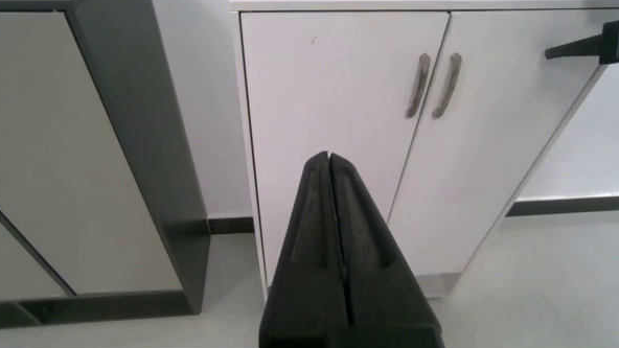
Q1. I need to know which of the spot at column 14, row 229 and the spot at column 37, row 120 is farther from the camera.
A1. Of the spot at column 14, row 229 and the spot at column 37, row 120, the one with the larger depth is the spot at column 14, row 229.

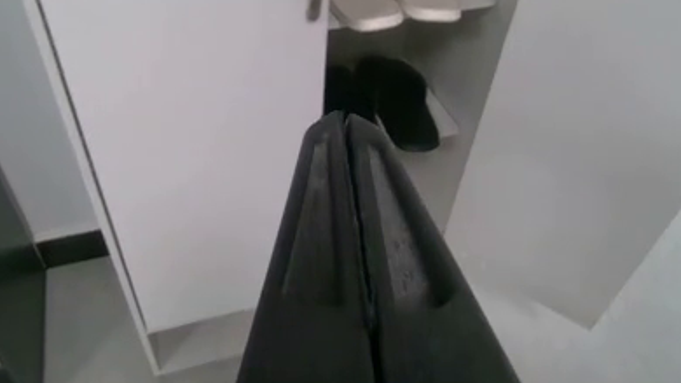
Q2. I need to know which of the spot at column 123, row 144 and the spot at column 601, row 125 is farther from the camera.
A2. Of the spot at column 123, row 144 and the spot at column 601, row 125, the one with the larger depth is the spot at column 601, row 125.

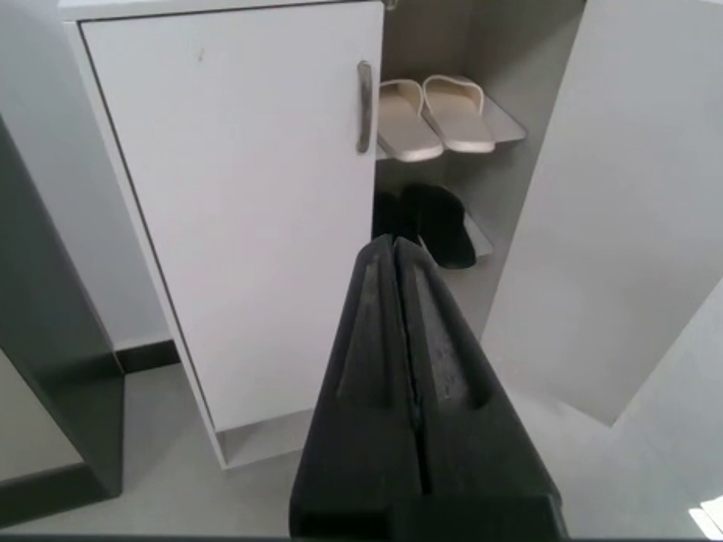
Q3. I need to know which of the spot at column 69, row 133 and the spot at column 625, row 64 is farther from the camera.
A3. Of the spot at column 69, row 133 and the spot at column 625, row 64, the one with the larger depth is the spot at column 69, row 133.

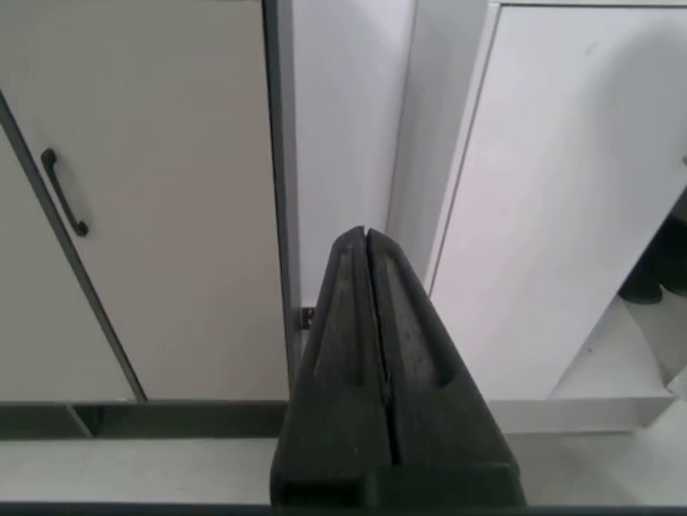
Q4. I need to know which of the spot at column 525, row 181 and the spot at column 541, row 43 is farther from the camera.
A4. Of the spot at column 525, row 181 and the spot at column 541, row 43, the one with the larger depth is the spot at column 525, row 181.

